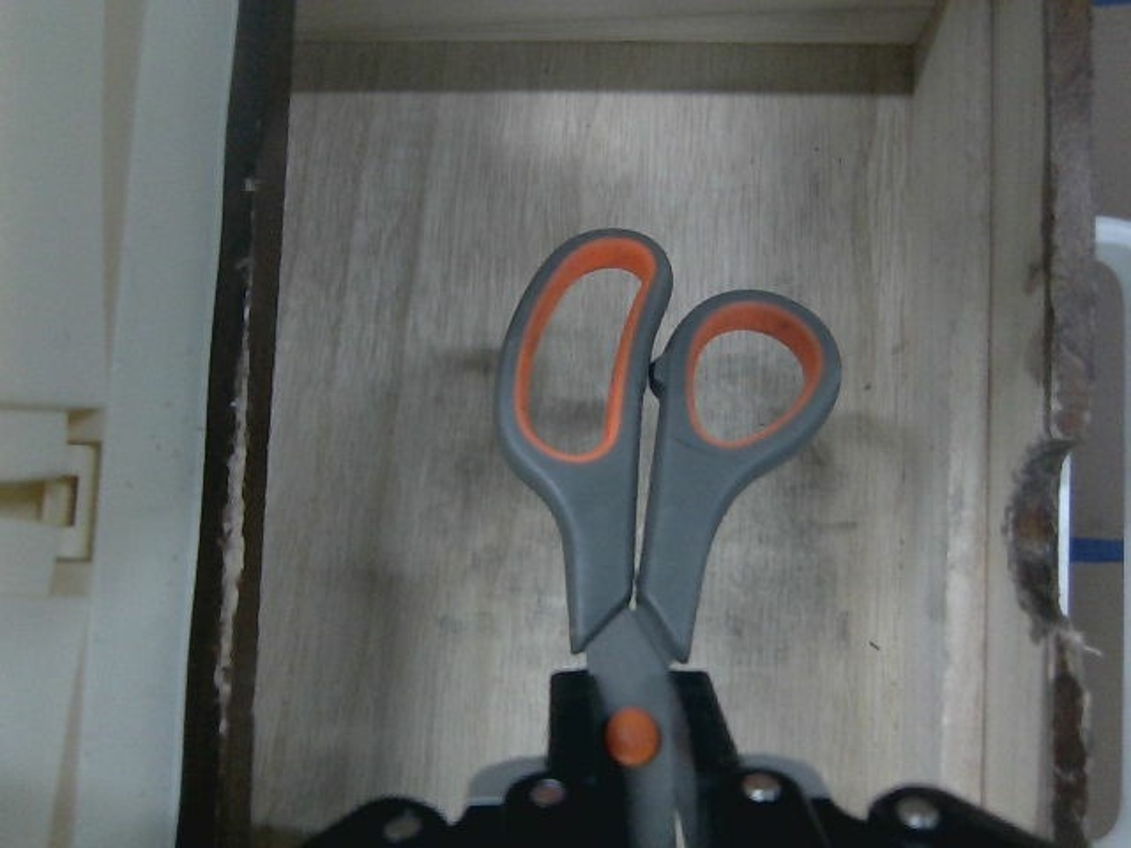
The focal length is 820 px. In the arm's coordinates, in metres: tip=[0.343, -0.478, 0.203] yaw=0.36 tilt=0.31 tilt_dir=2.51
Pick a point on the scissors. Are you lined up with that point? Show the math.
Scissors: at (630, 613)
Where the gripper would land: (630, 722)
Gap right in the picture ≈ 0.002 m
Gap up in the picture ≈ 0.022 m
Picture right, in the arm's axes = (cos(yaw), sin(yaw)) = (cos(0.36), sin(0.36)) = (0.936, 0.352)
Picture up, in the arm's axes = (-sin(yaw), cos(yaw)) = (-0.352, 0.936)
Move = gap right × picture right + gap up × picture up = 0.002 × (0.936, 0.352) + 0.022 × (-0.352, 0.936) = (-0.006, 0.021) m
New position = tip + move = (0.343, -0.478) + (-0.006, 0.021) = (0.337, -0.457) m
Distance to move = √((-0.006)² + 0.021²) = 0.022 m
Lined up (within 0.02 m)? 0.022 ≥ 0.02, so no
